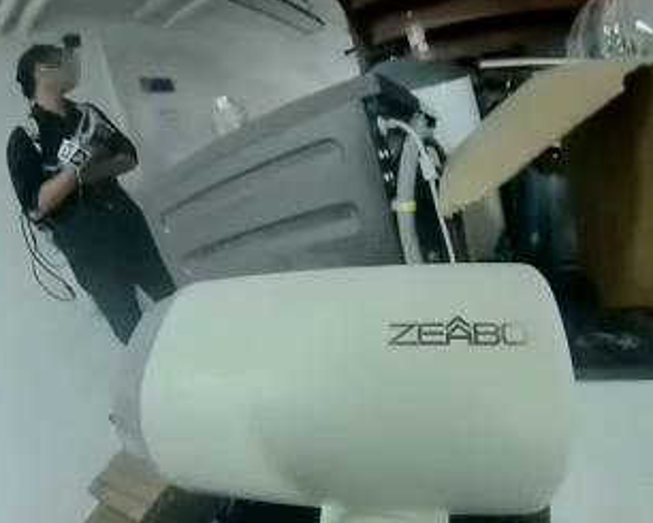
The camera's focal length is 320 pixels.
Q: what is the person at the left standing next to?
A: a big grey appliance-like unit
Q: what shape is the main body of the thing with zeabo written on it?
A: a rounded cylinder
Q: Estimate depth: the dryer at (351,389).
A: Around 6.8 cm
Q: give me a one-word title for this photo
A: workshop
